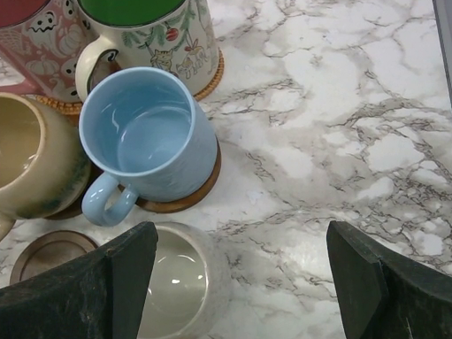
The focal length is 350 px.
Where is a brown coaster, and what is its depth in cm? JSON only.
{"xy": [56, 249], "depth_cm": 32.9}
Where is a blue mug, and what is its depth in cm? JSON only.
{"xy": [146, 134], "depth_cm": 34.9}
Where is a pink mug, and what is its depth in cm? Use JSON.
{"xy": [28, 19], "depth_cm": 25.8}
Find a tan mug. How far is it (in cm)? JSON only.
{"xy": [46, 143], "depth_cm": 26.3}
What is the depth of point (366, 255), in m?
0.102
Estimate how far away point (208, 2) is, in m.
0.415
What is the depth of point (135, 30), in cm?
26.7
